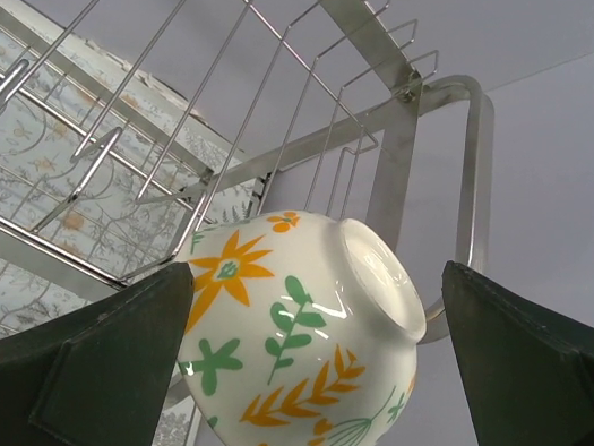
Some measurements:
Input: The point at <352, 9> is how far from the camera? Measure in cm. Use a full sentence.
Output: The camera sees the point at <352, 9> at a depth of 30.1 centimeters.
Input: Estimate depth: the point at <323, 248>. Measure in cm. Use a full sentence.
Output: The point at <323, 248> sits 15.6 centimeters from the camera.
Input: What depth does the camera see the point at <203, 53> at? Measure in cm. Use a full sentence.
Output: The depth of the point at <203, 53> is 55.2 centimeters.
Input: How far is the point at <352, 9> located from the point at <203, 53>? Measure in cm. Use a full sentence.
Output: The 3D distance between the point at <352, 9> and the point at <203, 53> comes to 30.2 centimeters.
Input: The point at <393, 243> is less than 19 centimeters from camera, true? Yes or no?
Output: No
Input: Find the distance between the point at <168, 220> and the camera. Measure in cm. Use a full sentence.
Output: The point at <168, 220> lies at roughly 57.5 centimeters from the camera.
